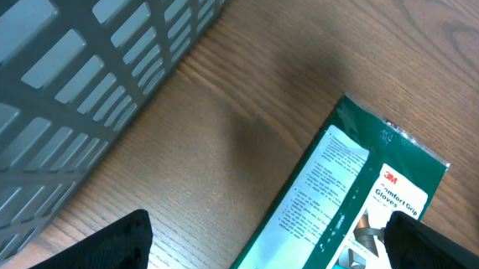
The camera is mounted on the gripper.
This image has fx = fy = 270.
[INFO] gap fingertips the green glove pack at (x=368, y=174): 0.213 meters
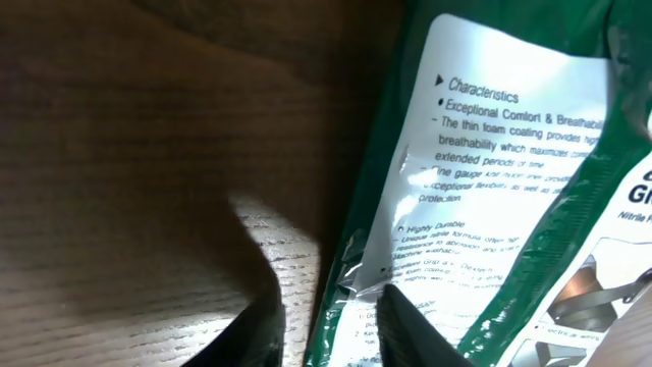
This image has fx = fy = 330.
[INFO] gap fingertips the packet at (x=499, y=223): 0.060 meters
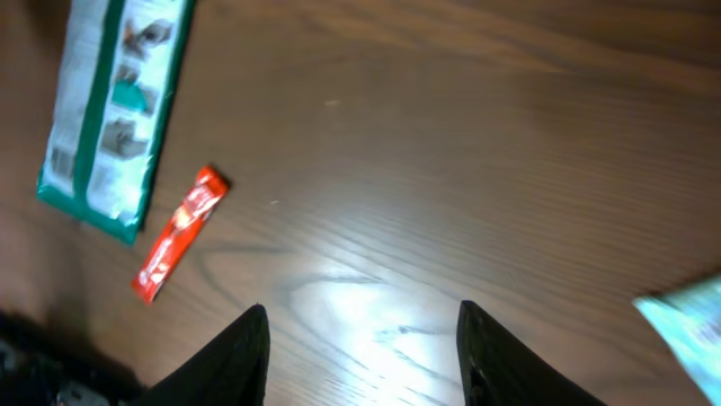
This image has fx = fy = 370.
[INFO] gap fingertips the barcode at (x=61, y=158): 0.410 meters
